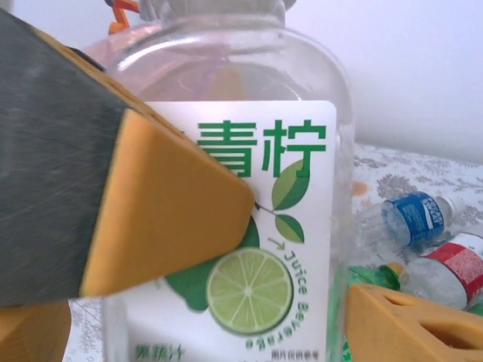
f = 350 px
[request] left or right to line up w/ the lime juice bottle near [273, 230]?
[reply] Right
